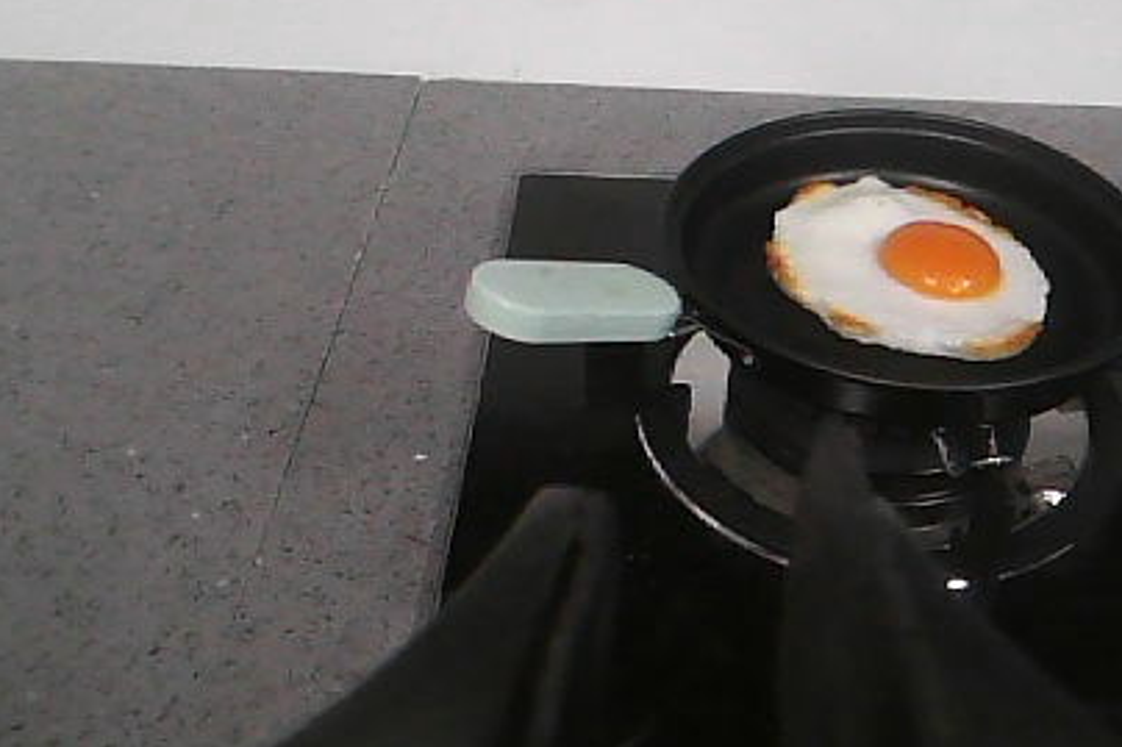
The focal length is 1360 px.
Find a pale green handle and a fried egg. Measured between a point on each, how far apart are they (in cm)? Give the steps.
Pale green handle: at (520, 301), depth ≈ 35.5 cm
Fried egg: at (903, 267), depth ≈ 45.0 cm
Offset in the image plane ≈ 11.3 cm
Depth offset = 45.0 - 35.5 = 9.5 cm
Distance = sqrt(offset in the image plane^2 + depth offset^2) = sqrt(11.3^2 + 9.5^2) = 14.8 cm
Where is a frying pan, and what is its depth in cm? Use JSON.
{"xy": [1084, 231], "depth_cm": 47.0}
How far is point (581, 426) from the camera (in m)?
0.488
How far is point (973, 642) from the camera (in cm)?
9.2
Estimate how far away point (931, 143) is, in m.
0.507
